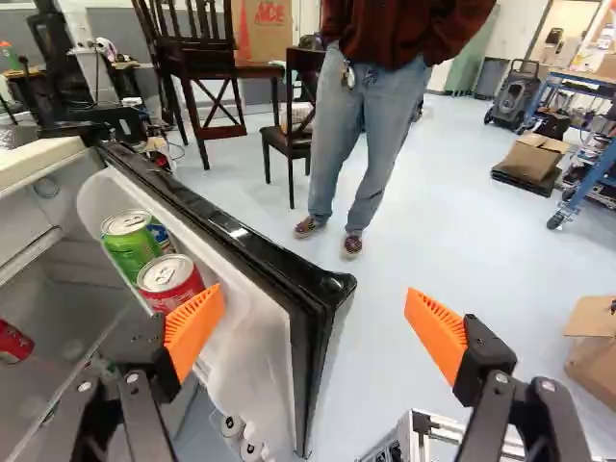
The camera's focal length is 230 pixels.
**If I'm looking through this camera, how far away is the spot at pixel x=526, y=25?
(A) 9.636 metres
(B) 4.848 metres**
B

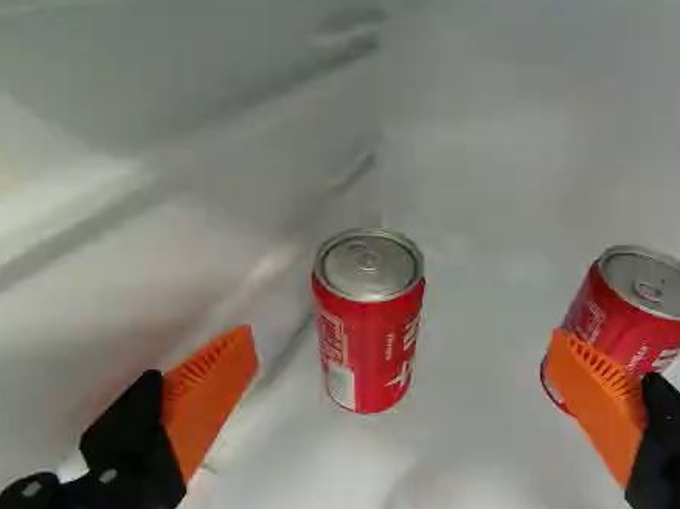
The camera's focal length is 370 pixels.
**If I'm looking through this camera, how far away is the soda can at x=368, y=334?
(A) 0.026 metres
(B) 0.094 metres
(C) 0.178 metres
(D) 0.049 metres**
C

